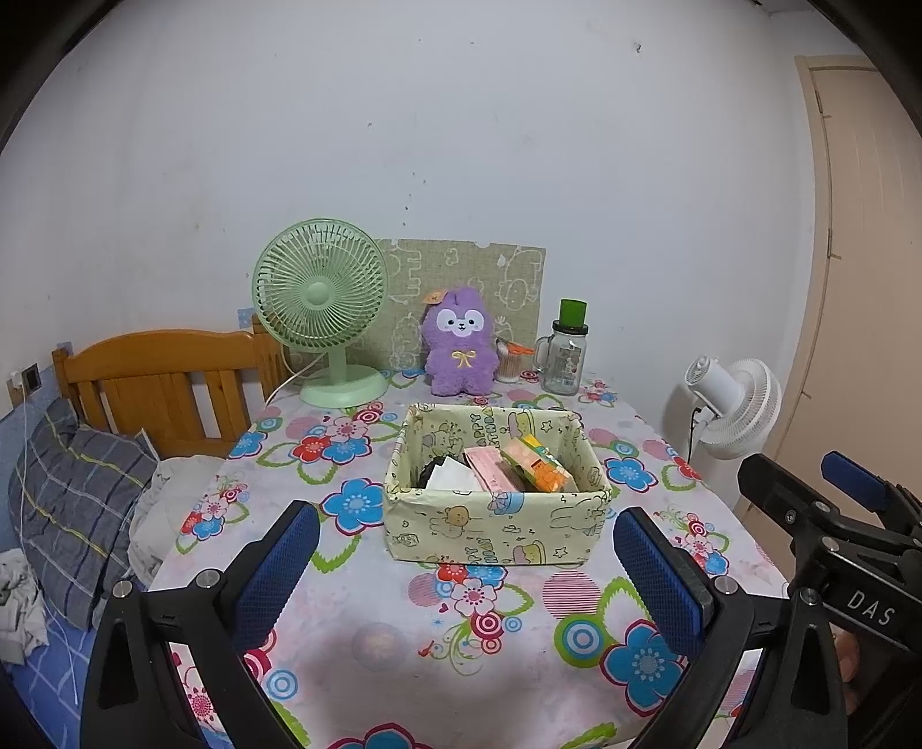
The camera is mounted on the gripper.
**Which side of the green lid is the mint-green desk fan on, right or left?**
left

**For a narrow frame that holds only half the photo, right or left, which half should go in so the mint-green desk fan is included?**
left

